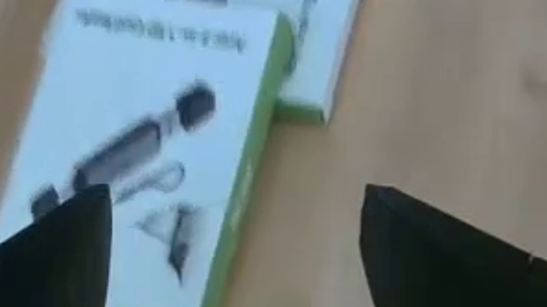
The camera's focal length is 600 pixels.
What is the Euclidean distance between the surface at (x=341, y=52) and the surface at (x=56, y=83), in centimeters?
around 10.1 cm
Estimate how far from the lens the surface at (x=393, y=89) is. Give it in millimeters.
around 208 mm
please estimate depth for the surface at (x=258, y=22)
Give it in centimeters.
around 18.8 cm
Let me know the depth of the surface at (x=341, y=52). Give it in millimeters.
around 207 mm
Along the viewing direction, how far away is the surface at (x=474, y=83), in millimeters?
around 203 mm
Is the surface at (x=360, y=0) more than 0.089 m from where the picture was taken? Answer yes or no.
yes
